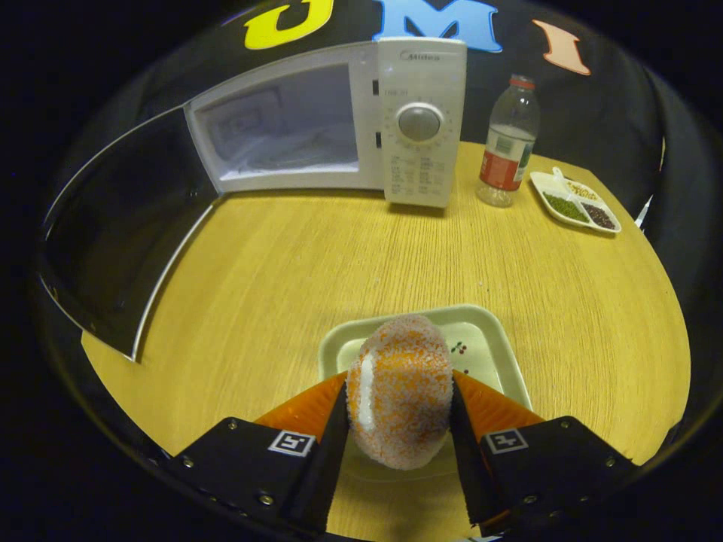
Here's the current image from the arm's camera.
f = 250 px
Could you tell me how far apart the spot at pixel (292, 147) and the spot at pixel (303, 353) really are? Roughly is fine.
about 15 inches
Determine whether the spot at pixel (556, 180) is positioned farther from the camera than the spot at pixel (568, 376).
yes
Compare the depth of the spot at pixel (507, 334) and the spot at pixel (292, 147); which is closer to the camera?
the spot at pixel (507, 334)
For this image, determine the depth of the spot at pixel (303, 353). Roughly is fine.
about 8 inches
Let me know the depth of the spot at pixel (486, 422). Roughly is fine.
about 3 inches
